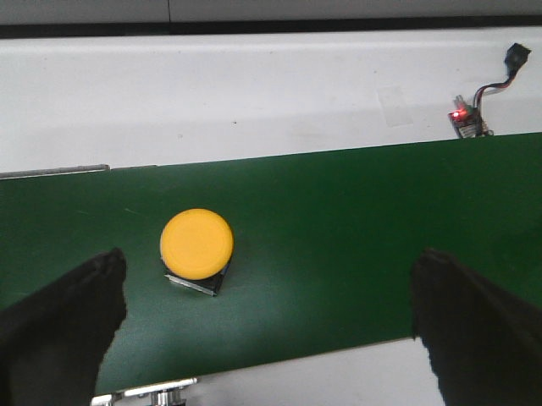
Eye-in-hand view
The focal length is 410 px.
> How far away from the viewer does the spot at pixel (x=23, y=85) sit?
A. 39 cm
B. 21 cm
A. 39 cm
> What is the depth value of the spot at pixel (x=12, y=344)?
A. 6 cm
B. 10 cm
A. 6 cm
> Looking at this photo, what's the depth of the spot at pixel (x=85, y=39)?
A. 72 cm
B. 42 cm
B. 42 cm
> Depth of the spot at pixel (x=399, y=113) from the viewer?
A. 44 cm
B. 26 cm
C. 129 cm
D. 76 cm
A. 44 cm
